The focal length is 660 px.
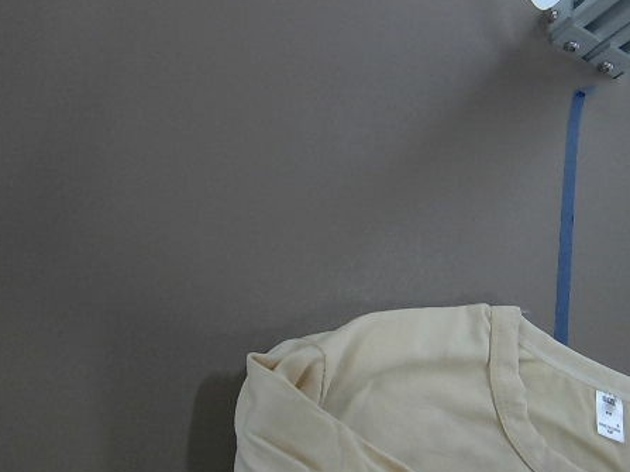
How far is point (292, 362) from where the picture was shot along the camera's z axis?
0.796 ft

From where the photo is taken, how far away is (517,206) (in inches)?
13.22

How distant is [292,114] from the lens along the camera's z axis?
0.30 meters

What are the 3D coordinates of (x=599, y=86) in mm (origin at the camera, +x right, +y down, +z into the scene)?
(170, -89, 395)

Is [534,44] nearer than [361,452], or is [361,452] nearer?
[361,452]

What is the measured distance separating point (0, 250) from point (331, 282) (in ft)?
0.42

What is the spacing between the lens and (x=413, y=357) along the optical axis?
11.06 inches

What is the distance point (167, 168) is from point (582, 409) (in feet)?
0.72

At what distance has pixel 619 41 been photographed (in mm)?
407

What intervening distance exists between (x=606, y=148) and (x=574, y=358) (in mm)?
130

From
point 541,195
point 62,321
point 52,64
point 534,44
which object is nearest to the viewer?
point 62,321

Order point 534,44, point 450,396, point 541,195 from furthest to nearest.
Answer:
1. point 534,44
2. point 541,195
3. point 450,396

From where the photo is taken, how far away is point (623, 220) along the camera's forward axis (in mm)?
362

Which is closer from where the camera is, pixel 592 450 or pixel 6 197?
pixel 6 197

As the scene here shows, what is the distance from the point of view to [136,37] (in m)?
0.28

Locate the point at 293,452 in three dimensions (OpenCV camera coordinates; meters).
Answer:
(-0.007, 0.076, 0.230)

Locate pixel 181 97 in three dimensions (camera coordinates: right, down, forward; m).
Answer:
(-0.058, -0.059, 0.279)

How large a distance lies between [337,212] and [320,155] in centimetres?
2.8

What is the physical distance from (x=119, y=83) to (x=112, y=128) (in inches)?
0.86

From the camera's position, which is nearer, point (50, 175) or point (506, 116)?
point (50, 175)

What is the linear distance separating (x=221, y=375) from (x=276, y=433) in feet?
0.10

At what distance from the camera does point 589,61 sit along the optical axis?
1.310 feet

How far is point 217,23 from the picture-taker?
0.985 ft
